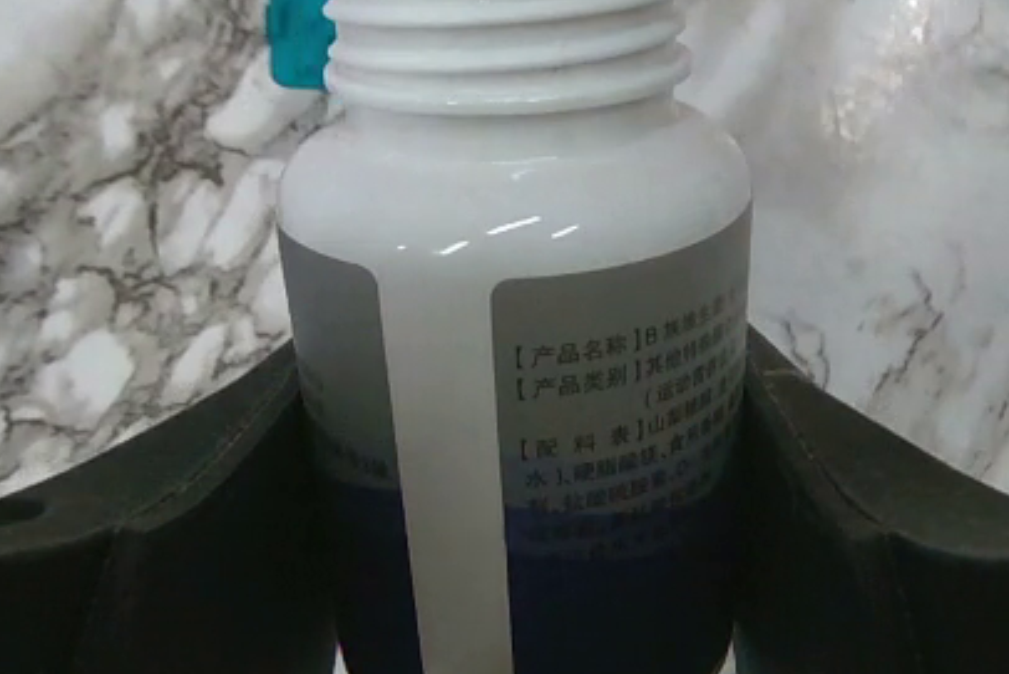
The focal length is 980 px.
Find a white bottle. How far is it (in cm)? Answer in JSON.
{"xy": [513, 230], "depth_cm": 8.3}
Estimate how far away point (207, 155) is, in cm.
27.1
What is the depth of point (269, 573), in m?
0.099
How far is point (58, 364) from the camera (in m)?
0.272
